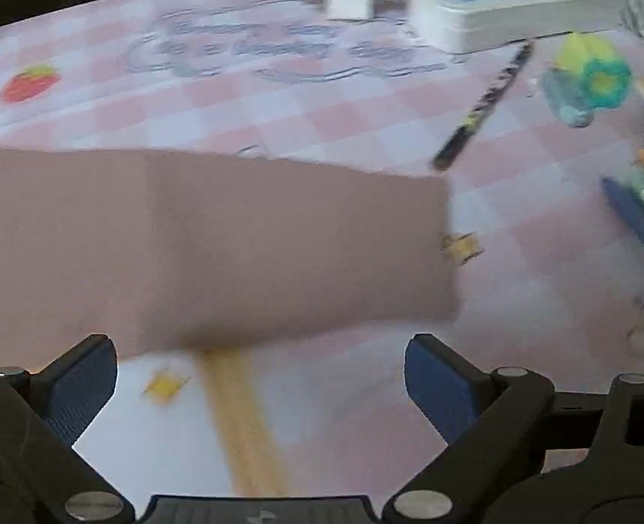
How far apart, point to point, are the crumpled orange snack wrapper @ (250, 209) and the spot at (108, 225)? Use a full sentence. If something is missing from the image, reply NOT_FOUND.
NOT_FOUND

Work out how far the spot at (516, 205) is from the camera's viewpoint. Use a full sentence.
From the lens, the spot at (516, 205) is about 9.3 in away.

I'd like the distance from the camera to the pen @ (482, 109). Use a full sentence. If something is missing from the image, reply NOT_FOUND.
The pen @ (482, 109) sits 11.0 in from the camera.

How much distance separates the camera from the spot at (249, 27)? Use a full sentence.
Measured from the camera, the spot at (249, 27) is 13.2 in away.

